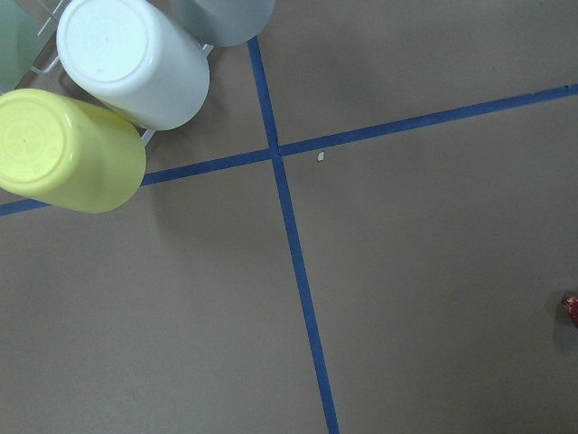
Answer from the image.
the surface at <326, 265> depth value: 38 cm
sensor-to-surface at <229, 185> distance: 38 cm
lens-to-surface at <541, 152> distance: 37 cm
distance camera to the surface at <96, 371>: 38 cm
